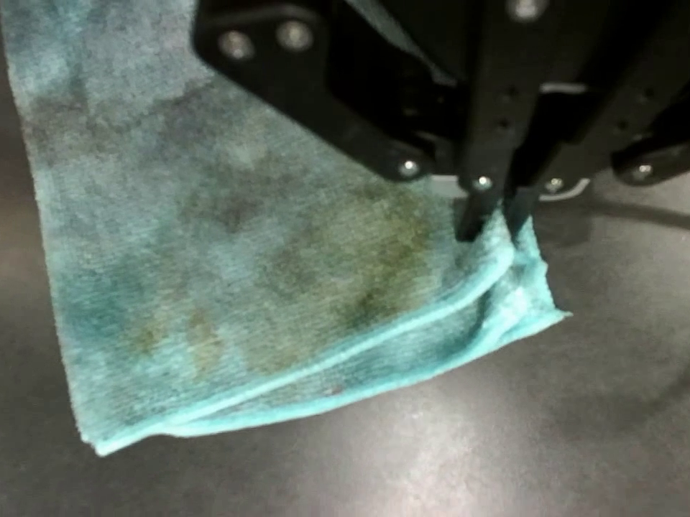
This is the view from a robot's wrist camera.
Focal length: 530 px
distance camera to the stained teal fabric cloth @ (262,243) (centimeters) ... 17.1
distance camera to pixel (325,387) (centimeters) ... 16.4
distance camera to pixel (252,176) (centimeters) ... 17.4
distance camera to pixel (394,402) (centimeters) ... 17.4
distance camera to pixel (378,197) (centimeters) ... 16.3
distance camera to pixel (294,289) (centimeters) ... 16.6
